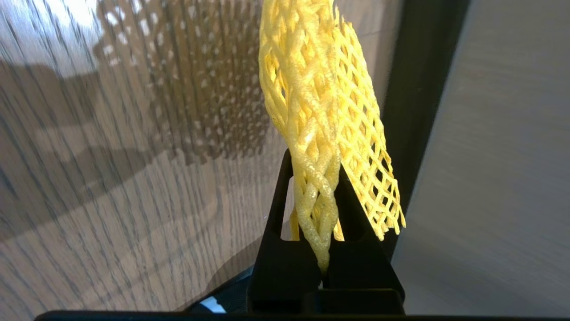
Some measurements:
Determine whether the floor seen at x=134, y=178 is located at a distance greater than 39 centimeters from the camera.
no

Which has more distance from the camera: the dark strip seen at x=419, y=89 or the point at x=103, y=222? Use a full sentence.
Ranking the point at x=103, y=222 and the dark strip seen at x=419, y=89 by depth, the farther comes out as the dark strip seen at x=419, y=89.

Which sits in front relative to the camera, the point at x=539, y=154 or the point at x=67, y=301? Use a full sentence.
Checking the point at x=539, y=154 against the point at x=67, y=301, the one with less depth is the point at x=67, y=301.

